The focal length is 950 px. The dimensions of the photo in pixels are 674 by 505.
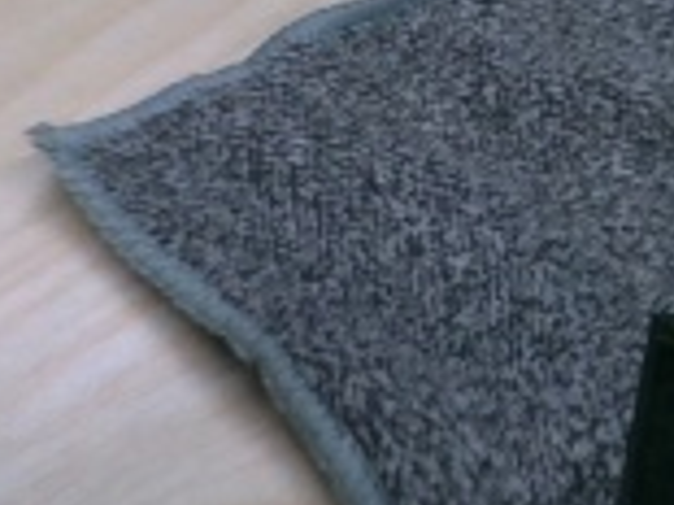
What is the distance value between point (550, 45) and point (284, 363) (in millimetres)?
93

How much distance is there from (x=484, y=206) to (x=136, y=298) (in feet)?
0.214

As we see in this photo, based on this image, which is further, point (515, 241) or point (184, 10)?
point (184, 10)

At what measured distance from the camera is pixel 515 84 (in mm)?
195

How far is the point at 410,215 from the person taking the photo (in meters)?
0.173

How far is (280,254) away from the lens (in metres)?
0.161

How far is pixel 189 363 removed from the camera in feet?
0.494

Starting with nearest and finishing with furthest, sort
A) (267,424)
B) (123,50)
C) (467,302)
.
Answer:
(267,424)
(467,302)
(123,50)

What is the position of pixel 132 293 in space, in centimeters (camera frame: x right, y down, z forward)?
(-3.4, 0.7, 15.6)

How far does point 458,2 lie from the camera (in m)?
0.203

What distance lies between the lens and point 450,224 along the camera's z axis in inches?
6.88

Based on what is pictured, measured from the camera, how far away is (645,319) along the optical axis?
0.171 m

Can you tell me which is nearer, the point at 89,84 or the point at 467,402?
the point at 467,402

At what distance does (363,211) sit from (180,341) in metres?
0.041

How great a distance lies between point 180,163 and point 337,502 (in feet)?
0.215

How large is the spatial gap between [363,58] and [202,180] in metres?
0.044

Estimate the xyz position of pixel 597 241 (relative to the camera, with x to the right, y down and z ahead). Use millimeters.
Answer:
(45, -2, 181)

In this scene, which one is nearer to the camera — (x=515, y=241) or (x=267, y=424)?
(x=267, y=424)

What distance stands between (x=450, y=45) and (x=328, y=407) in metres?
0.084

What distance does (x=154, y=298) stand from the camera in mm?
157

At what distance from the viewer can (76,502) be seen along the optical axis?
13.3 centimetres

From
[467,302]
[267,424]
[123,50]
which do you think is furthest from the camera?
[123,50]

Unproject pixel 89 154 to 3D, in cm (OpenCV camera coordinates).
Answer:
(-4.4, -1.8, 16.5)
